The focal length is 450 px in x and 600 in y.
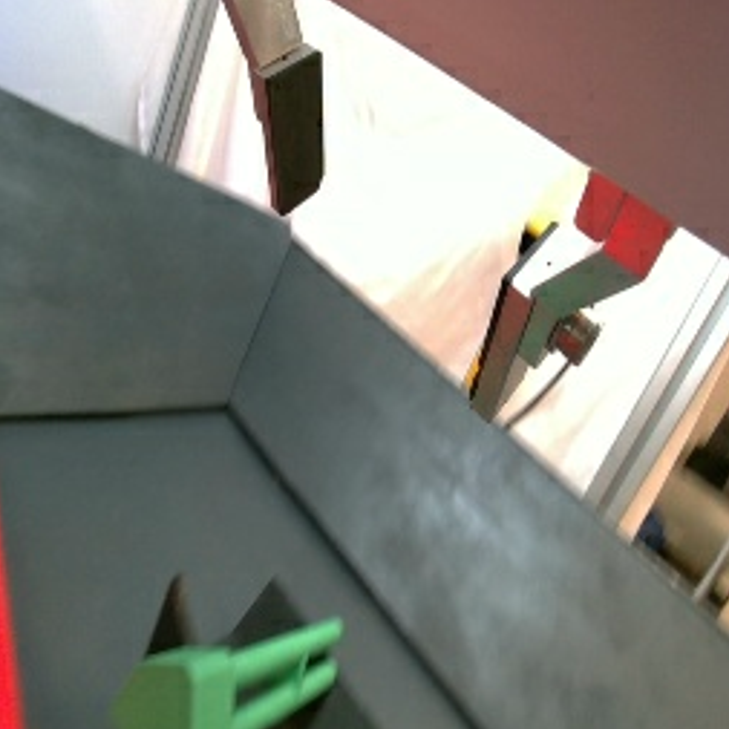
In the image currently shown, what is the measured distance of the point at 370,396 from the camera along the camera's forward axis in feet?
1.729

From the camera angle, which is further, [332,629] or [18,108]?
[18,108]

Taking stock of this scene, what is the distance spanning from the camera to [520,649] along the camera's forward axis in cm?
39.8

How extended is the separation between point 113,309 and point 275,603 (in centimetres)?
26.3

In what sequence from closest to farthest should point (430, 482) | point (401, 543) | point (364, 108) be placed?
point (401, 543), point (430, 482), point (364, 108)

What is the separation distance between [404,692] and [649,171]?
1.237 ft

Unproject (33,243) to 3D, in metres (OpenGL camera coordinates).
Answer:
(-0.278, 0.076, -0.369)

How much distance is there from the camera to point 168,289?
0.475 m

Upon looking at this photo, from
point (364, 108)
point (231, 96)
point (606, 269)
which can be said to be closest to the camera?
point (606, 269)

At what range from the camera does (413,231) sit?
63.9 cm

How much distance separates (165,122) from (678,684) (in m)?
1.067

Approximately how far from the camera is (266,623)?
0.314 m

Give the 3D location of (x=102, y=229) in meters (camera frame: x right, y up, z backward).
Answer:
(-0.249, 0.097, -0.421)

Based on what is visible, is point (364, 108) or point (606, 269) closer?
point (606, 269)

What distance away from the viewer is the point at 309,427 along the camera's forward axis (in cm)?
51.0

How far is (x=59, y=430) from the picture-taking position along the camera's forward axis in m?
0.371

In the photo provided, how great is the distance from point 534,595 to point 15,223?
512 mm

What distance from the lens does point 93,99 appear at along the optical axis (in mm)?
885

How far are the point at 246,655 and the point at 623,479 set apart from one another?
1.455ft

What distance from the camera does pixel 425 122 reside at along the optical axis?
2.145ft

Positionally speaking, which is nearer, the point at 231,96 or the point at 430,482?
the point at 430,482

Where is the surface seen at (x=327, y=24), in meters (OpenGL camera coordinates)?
(-0.063, 0.429, -0.756)

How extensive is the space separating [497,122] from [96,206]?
0.483 meters
